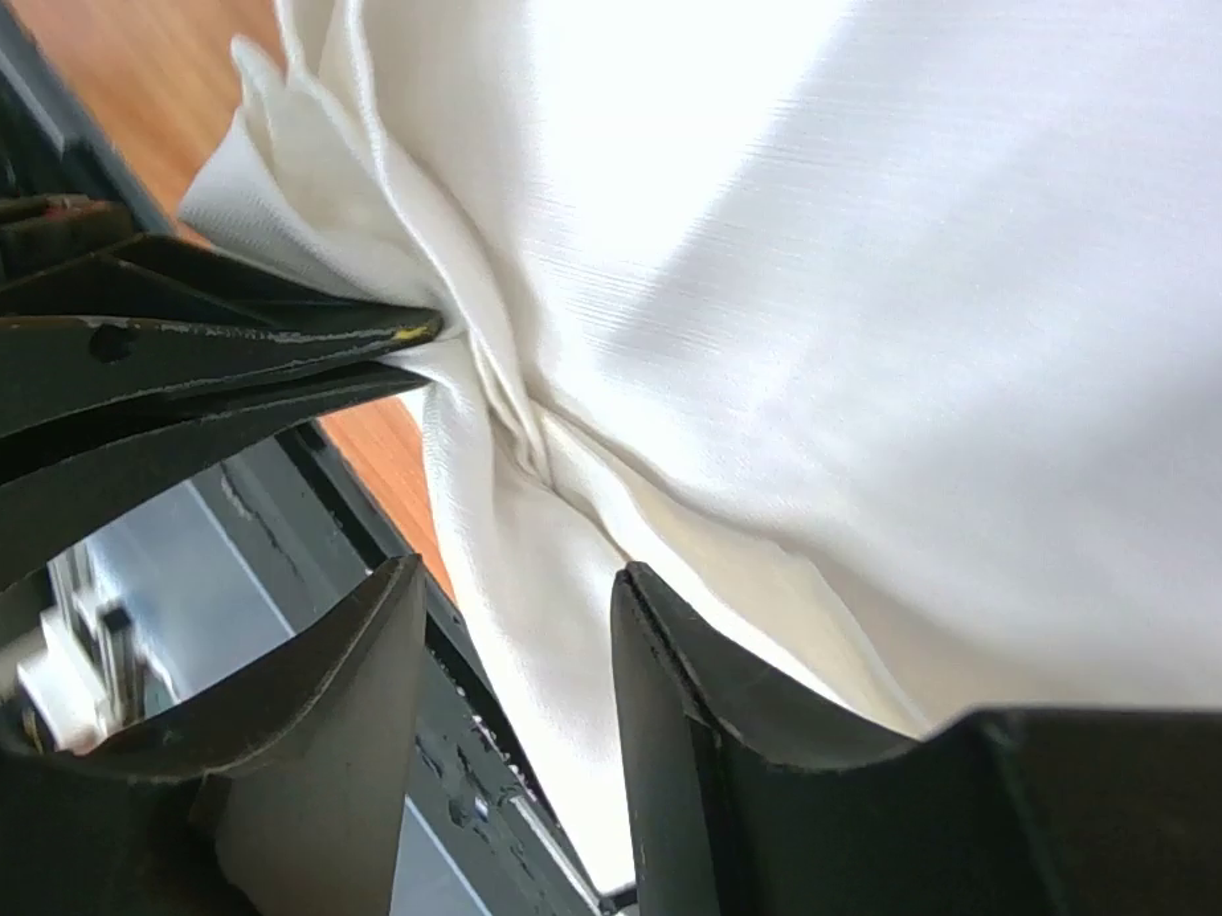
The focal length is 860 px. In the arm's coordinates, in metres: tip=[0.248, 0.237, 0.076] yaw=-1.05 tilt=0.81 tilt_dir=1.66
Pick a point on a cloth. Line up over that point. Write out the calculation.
Cloth: pixel (895, 273)
Where the gripper would land: (710, 442)
Error right in the image ≈ 0.031 m
Error up in the image ≈ 0.047 m
Image right, in the arm's axes = (cos(yaw), sin(yaw)) = (cos(-1.05), sin(-1.05)) = (0.498, -0.867)
Image up, in the arm's axes = (-sin(yaw), cos(yaw)) = (0.867, 0.498)
Move = error right · image right + error up · image up = 0.031 · (0.498, -0.867) + 0.047 · (0.867, 0.498) = (0.056, -0.003) m
Goal = tip + move = (0.248, 0.237) + (0.056, -0.003) = (0.304, 0.234) m
Length of the move = √(0.056² + (-0.003)²) = 0.056 m
Lined up to begin with (within 0.02 m)? 0.056 ≥ 0.02, so no
